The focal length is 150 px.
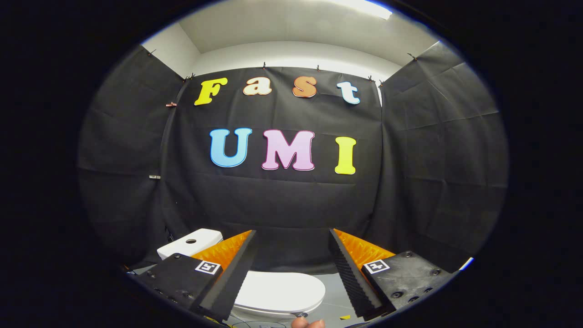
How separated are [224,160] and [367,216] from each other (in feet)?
3.866

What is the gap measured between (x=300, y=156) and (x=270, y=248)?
2.610 feet

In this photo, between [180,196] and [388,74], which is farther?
[388,74]

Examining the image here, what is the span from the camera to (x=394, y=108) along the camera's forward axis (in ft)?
3.070

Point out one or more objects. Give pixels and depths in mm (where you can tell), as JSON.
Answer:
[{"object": "toilet lid", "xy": [277, 291]}, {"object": "tank", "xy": [191, 243], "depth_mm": 425}]

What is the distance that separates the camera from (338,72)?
1120 mm

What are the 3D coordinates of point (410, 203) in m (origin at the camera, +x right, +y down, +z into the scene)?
(0.748, 0.249, 0.738)

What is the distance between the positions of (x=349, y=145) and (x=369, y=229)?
31.46 inches

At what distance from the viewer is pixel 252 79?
1.048m

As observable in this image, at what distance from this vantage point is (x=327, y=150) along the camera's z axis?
3.369 ft

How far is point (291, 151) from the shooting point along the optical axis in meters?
1.004

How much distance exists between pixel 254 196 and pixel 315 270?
0.883 meters

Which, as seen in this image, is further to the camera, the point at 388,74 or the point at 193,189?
the point at 388,74

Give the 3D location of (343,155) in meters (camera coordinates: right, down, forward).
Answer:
(0.348, -0.124, 1.034)

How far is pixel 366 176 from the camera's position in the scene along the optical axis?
40.70 inches

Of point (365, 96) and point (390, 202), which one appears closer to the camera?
point (390, 202)

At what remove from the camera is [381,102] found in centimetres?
109.2

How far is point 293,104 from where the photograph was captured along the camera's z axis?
1051 mm
